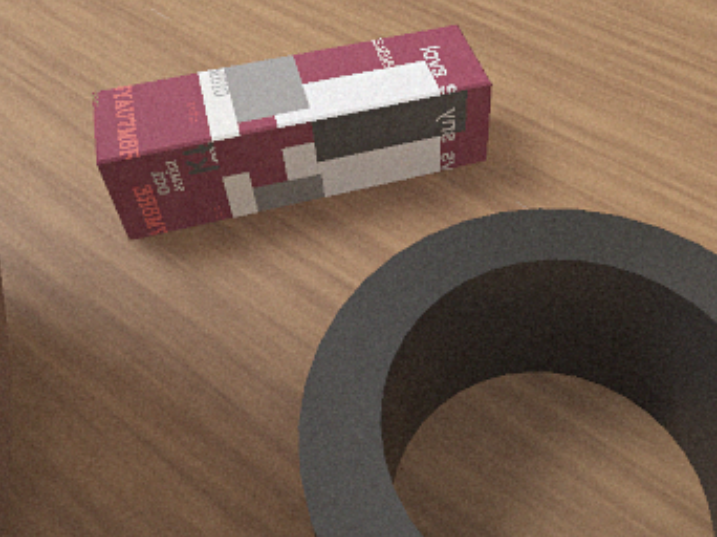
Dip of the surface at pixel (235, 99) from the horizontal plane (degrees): 0
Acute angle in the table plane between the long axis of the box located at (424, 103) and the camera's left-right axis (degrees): 14
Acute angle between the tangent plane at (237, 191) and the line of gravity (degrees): 0
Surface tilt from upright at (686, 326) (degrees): 0
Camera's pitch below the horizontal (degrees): 51
